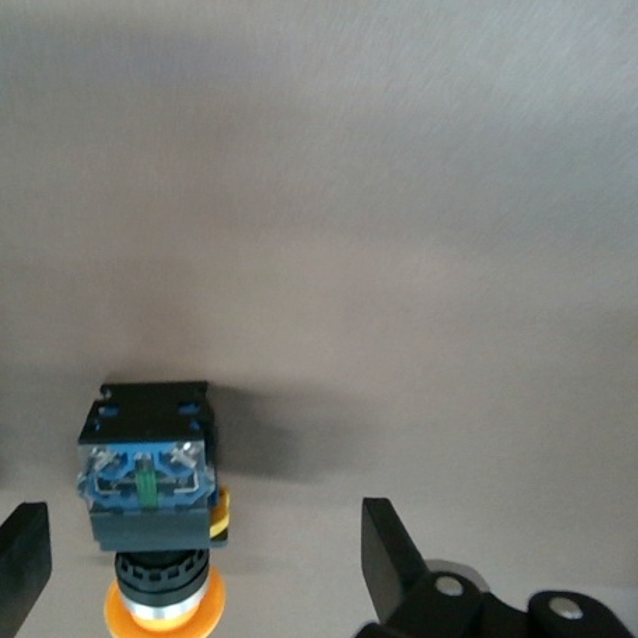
Next target the yellow-orange-capped button located at (x=150, y=483): what gripper-frame move gets the fingertips there, in metres? Leave out the unit. Positive means right and down and forward. Answer: -0.014, -0.018, -0.019
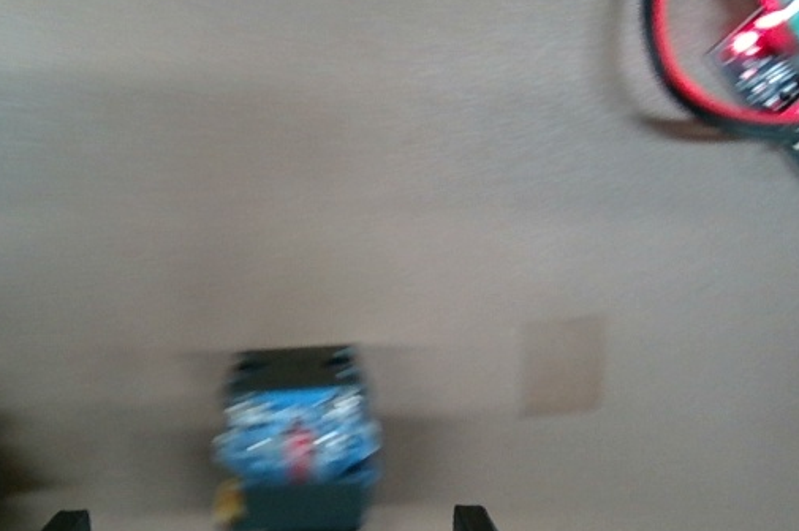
Next target the green-capped button located at (x=298, y=512): what gripper-frame move gets the fingertips there, in metres? Leave out the unit. Count right and down and forward as positive. Answer: +0.006, -0.008, -0.013
